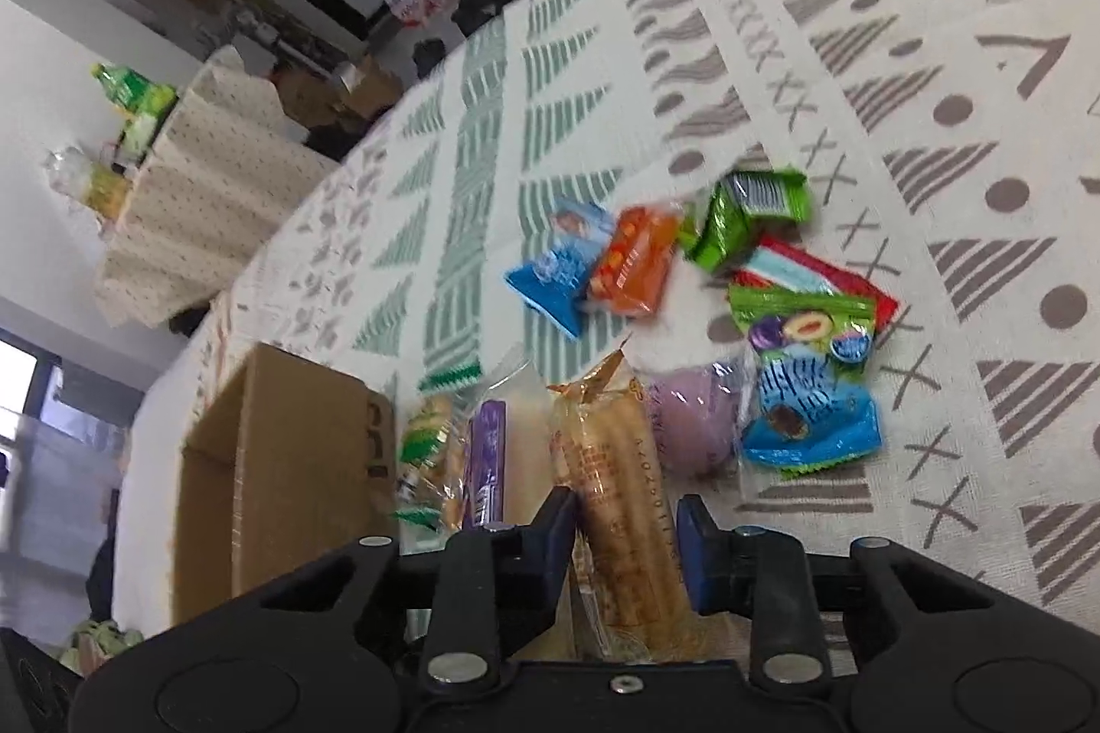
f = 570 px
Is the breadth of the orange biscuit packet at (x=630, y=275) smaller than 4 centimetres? Yes
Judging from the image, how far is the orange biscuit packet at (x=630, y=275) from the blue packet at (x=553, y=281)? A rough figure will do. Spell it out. Four centimetres
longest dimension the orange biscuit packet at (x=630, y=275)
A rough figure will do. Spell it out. Five centimetres
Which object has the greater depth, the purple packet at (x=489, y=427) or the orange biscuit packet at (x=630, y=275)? The orange biscuit packet
